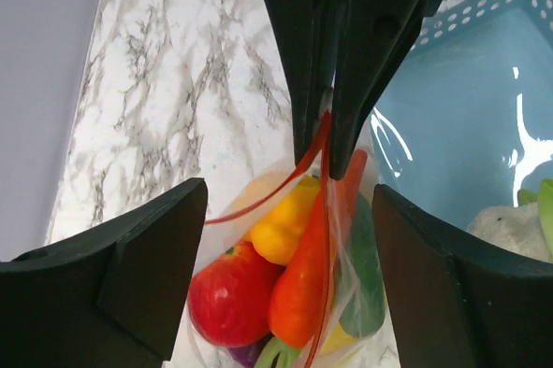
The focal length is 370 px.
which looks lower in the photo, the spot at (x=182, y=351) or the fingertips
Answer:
The spot at (x=182, y=351).
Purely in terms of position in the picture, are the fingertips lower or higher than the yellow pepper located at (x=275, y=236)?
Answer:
Higher.
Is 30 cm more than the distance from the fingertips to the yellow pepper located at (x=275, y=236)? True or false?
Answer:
True.
